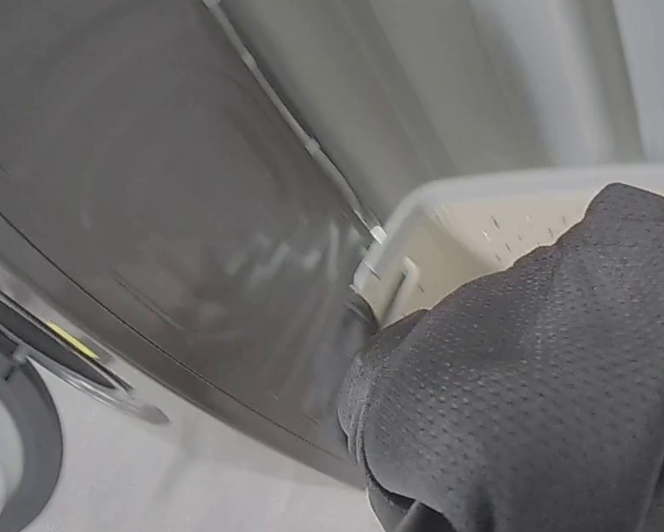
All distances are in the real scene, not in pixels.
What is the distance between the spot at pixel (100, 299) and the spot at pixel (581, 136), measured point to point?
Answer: 69.5 cm
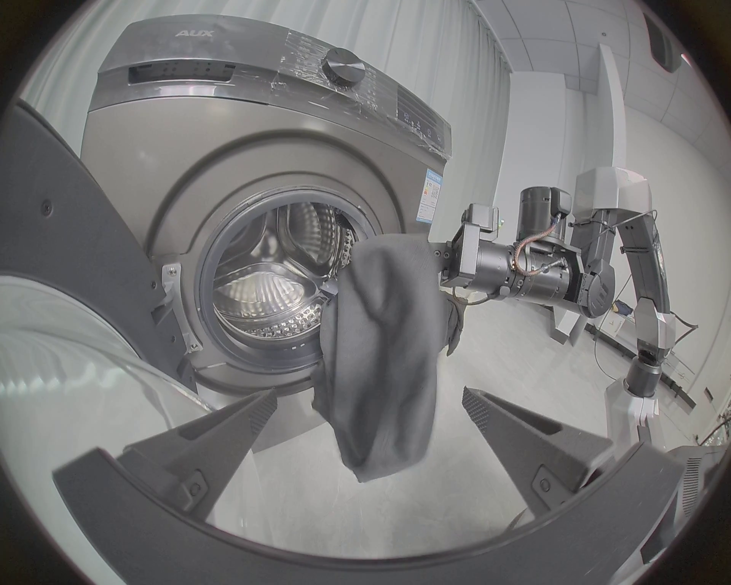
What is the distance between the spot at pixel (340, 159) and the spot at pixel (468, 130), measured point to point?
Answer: 167.9 cm
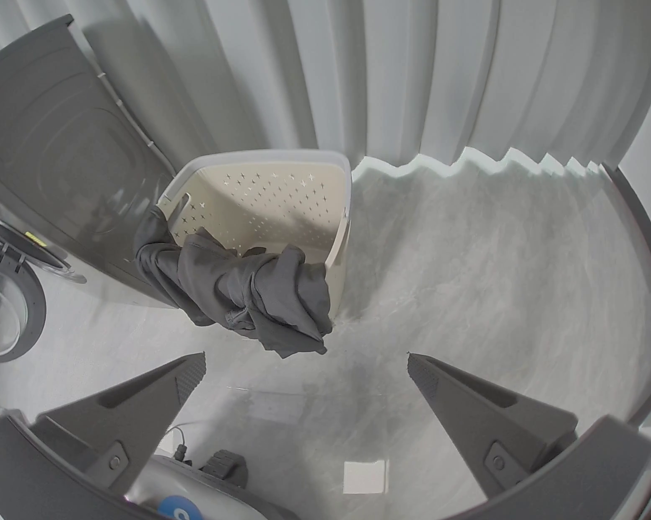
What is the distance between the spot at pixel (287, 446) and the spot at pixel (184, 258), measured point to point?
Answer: 50.7 cm
